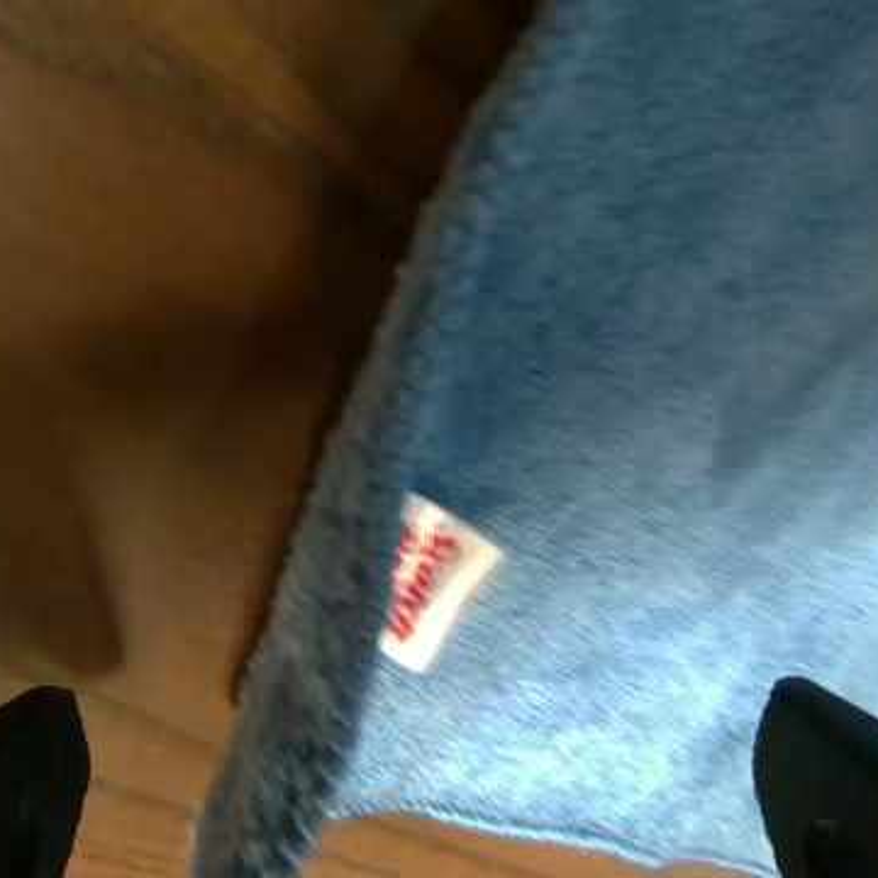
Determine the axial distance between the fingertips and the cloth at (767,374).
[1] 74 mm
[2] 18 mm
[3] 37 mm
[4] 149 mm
[3]

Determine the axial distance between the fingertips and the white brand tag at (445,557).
20 mm

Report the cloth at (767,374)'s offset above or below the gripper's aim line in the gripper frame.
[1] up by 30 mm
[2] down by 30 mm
[1]

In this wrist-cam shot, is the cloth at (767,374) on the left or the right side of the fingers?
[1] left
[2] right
[2]

